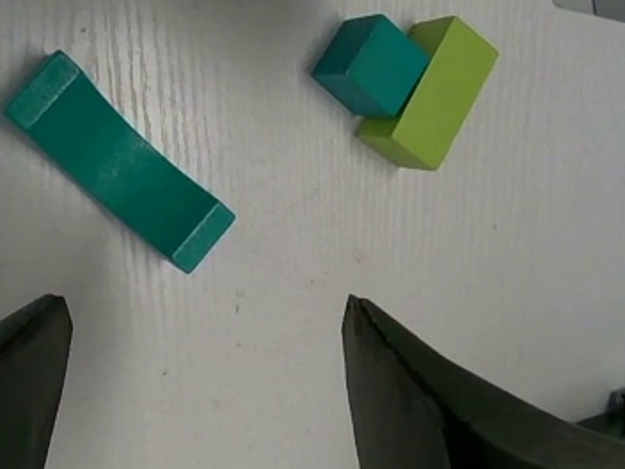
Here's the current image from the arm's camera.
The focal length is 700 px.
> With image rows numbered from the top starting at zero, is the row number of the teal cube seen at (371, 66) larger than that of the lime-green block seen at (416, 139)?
no
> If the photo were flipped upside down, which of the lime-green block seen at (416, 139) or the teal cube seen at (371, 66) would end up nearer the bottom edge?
the teal cube
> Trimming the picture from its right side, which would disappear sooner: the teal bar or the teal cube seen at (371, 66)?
the teal cube
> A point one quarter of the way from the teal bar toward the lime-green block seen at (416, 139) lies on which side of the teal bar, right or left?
right
